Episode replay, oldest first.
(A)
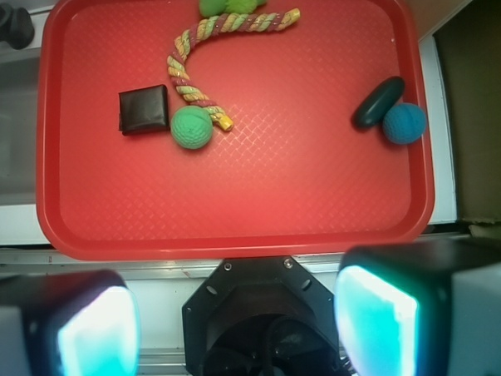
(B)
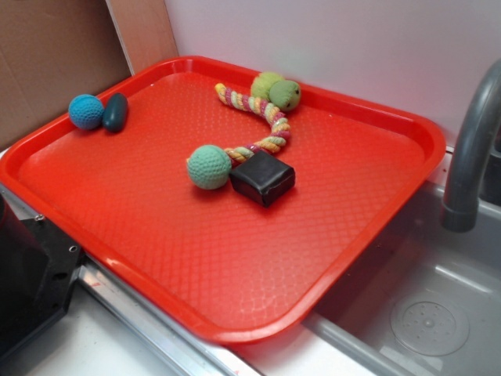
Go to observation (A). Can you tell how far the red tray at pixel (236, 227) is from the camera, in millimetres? around 283 millimetres
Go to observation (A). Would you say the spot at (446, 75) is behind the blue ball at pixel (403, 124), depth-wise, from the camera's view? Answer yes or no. yes
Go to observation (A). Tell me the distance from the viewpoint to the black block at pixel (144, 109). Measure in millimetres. around 265 millimetres
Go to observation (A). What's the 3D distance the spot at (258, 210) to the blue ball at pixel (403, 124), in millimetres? around 169 millimetres
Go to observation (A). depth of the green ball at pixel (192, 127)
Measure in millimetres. around 252 millimetres
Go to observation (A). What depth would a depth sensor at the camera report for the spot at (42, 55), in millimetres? around 264 millimetres
